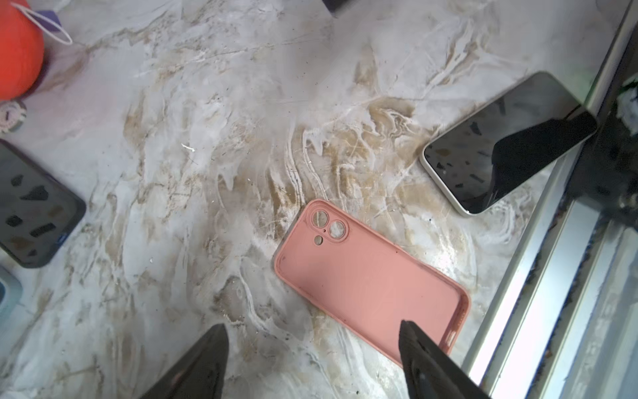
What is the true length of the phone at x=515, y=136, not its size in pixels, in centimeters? 15.0
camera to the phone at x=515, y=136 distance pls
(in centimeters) 20.4
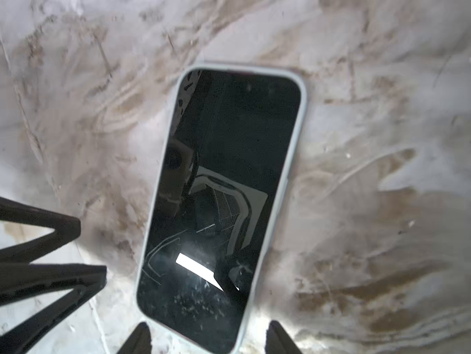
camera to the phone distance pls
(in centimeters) 12.9
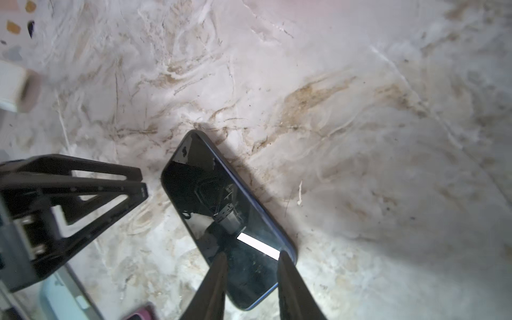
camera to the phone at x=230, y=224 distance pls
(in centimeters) 15.6
